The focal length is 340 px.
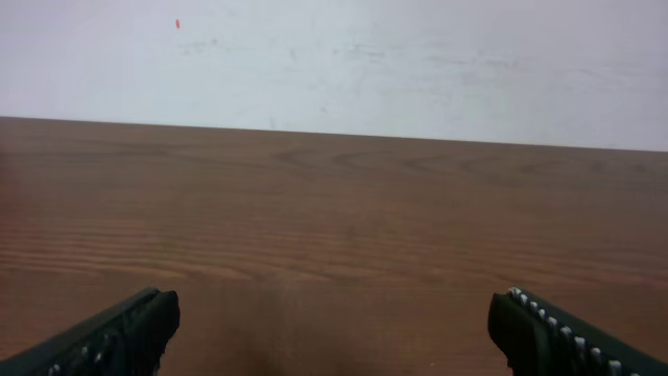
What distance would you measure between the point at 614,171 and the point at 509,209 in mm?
284

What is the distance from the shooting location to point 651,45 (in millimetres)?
561

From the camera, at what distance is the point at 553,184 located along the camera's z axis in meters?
0.517

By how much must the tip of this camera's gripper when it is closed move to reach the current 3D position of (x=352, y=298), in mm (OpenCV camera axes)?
(15, 64, 208)

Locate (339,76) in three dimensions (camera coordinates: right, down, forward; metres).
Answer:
(0.005, -0.185, 0.561)

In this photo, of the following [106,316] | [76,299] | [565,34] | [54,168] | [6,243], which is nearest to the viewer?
[106,316]

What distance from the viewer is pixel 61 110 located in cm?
56.7

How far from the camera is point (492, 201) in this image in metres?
0.461

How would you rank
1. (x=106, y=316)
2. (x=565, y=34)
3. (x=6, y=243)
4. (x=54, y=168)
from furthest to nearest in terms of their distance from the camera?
(x=565, y=34) > (x=54, y=168) > (x=6, y=243) > (x=106, y=316)

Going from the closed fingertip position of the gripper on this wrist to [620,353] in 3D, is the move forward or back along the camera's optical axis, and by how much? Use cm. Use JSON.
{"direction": "back", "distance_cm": 3.4}

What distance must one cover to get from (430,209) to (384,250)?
10.6 cm

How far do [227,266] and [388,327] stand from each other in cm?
15.9

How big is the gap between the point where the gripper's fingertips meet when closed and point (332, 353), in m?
0.186

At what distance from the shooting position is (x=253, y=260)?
1.092 feet

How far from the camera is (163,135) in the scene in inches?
21.91

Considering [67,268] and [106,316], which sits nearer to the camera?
[106,316]

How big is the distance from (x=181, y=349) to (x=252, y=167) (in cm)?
28.1

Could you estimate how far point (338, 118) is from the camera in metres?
0.598

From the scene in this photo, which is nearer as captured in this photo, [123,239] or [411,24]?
[123,239]

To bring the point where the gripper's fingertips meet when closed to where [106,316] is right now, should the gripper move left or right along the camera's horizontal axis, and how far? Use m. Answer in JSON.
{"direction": "left", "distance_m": 0.049}

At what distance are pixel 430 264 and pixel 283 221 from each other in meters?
0.167

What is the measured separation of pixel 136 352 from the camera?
3.17 inches

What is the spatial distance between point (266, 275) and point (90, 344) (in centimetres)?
25.8

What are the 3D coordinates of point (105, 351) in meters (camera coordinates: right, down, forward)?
(-0.048, 0.034, 0.070)

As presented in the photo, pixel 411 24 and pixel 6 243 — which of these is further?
pixel 411 24

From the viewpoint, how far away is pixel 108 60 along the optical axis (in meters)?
0.531

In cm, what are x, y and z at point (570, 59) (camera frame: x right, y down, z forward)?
(39.4, -21.8, 56.5)
